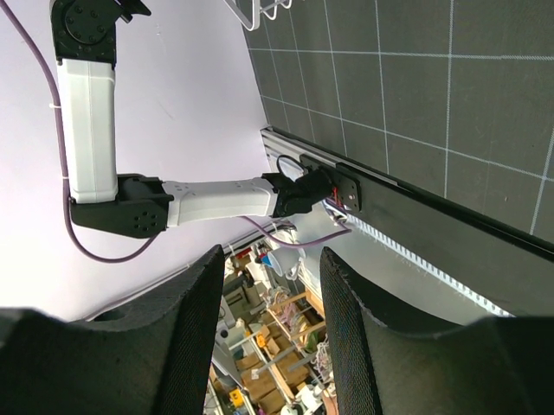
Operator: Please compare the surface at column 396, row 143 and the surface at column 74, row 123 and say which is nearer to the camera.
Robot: the surface at column 74, row 123
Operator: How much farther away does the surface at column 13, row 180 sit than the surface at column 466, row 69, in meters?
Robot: 0.366 metres
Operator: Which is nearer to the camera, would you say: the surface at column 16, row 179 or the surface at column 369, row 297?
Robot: the surface at column 369, row 297
